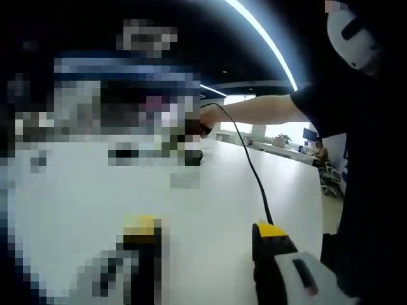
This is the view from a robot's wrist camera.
Operator: what's the real distance pixel (233, 69) to pixel (143, 201)
[A] 2.8 m [B] 4.2 m
Robot: B
Operator: does pixel (203, 264) sit further than 0.04 m away from the lens
[A] Yes [B] No
Robot: A
Operator: Which is the far one, the white table at (216, 197) or pixel (143, 201)?
[A] pixel (143, 201) [B] the white table at (216, 197)
Robot: B
